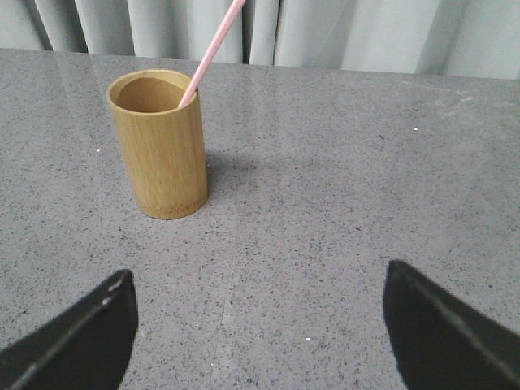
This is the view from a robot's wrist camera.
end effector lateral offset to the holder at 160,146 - 4 inches left
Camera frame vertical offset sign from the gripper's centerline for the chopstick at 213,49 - up
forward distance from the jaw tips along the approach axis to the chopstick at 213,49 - 10 inches
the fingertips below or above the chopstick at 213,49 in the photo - below
